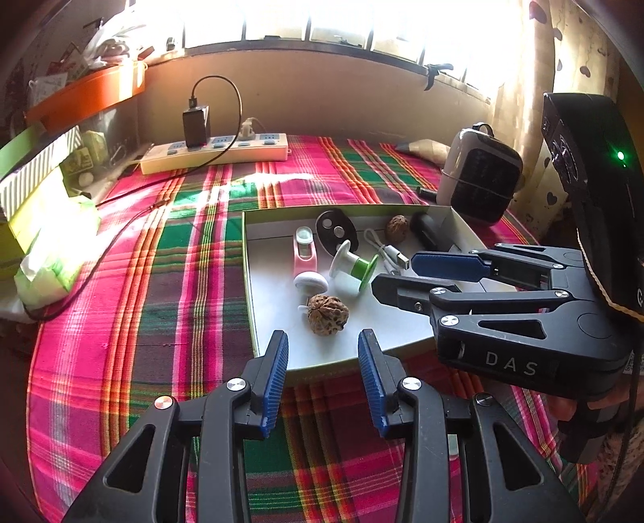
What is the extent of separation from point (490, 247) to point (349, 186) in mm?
220

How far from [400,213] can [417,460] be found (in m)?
0.243

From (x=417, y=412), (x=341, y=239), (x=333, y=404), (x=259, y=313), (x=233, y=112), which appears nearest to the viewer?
(x=417, y=412)

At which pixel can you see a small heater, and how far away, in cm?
(479,177), 25.9 cm

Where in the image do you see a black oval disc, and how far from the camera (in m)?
(336, 233), 0.214 m

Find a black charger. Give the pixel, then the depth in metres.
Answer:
(197,127), 0.301 metres

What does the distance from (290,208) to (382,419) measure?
7.37 inches

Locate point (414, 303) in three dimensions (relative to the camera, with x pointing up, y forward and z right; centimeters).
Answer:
(-1.5, 11.8, 4.6)

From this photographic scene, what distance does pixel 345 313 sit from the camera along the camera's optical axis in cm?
16.1

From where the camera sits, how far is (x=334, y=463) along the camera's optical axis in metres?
0.119

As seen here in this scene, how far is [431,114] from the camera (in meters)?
0.493

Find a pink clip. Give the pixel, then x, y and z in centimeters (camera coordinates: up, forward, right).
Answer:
(304, 250), at (2.0, 20.6, -1.5)

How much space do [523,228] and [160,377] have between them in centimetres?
57.4

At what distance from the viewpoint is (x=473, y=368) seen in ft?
0.234

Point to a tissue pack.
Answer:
(52,258)

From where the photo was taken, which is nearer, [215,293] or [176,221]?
[215,293]

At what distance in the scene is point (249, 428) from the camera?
64mm

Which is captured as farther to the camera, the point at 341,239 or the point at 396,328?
the point at 341,239

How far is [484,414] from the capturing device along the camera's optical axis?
0.182 ft

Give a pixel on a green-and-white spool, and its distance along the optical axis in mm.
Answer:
(354, 270), 195 mm

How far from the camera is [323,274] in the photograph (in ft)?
0.698

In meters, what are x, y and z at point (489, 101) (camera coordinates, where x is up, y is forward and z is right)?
(0.494, 0.457, 0.479)

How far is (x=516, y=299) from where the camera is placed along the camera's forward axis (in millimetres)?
79
